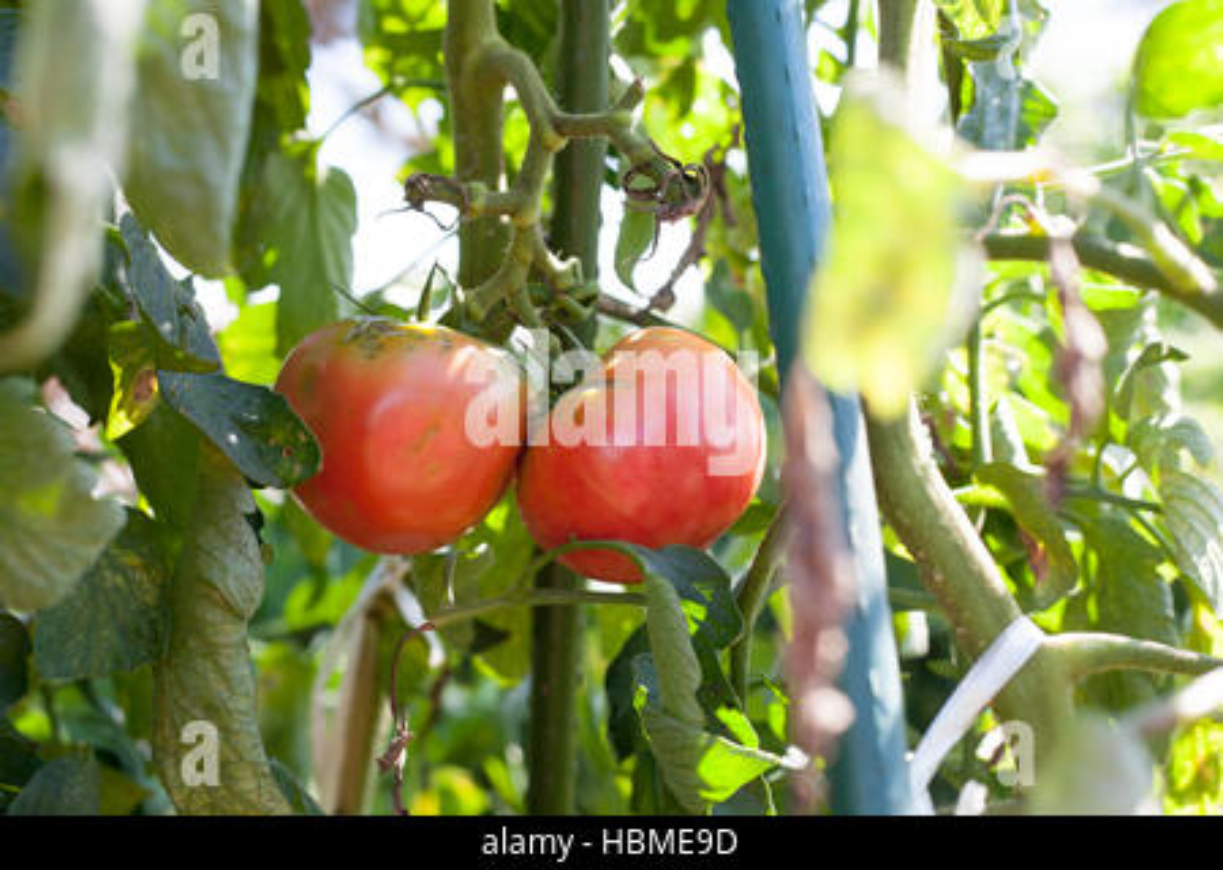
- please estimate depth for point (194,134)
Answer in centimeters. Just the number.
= 42.1
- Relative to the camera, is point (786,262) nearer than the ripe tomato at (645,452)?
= yep
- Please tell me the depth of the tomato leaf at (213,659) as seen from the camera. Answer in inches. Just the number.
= 22.9
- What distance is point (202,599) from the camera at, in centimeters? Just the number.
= 58.7
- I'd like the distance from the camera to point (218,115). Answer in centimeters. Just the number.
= 42.5
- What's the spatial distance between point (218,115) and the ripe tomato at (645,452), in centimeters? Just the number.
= 24.4
